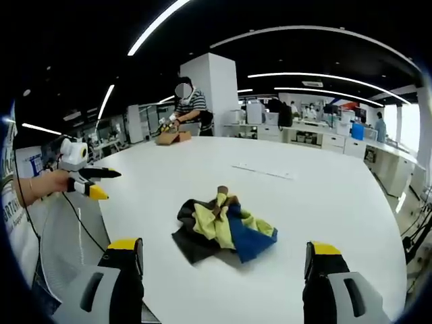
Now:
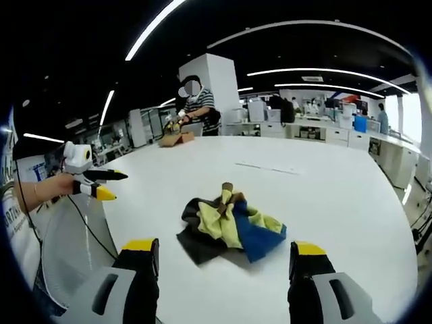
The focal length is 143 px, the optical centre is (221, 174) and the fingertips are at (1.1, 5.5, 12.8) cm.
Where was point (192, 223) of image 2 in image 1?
[187, 223]
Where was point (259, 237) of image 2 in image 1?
[251, 239]
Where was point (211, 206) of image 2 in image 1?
[206, 207]
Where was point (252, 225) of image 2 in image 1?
[245, 227]
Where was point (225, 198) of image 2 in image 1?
[220, 201]
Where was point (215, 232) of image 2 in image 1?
[209, 233]
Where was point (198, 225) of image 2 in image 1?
[193, 226]
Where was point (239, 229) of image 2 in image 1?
[233, 230]
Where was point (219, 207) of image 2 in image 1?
[213, 209]
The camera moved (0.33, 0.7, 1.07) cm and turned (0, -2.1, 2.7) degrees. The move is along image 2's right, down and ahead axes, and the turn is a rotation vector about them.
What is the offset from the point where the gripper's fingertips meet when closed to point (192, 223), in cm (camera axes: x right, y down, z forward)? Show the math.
Match in image 1: (187, 223)
Lens distortion: small
With the camera's turn undone = (187, 223) rotated by (0, 2.1, -2.7) degrees = (195, 224)
Parallax in x = 195 - 192 = 3 px, too small to triangulate
Depth by eye ~ 27.7 cm
Right of the camera ~ -6.1 cm
Down from the camera ~ 9.9 cm
Offset = (right, down, depth) - fingertips = (-6.1, 9.9, 27.7) - (1.1, 5.5, 12.8) = (-7.2, 4.4, 14.9) cm
Between the fingers? no
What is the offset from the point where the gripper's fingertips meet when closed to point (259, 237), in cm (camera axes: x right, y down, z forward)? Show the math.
Match in image 1: (251, 239)
Lens distortion: small
With the camera's turn undone = (251, 239) rotated by (0, 2.1, -2.7) degrees = (260, 238)
Parallax in x = 260 - 259 = 1 px, too small to triangulate
Depth by eye ~ 21.6 cm
Right of the camera ~ 6.3 cm
Down from the camera ~ 10.4 cm
Offset = (right, down, depth) - fingertips = (6.3, 10.4, 21.6) - (1.1, 5.5, 12.8) = (5.2, 4.9, 8.8) cm
Between the fingers? no
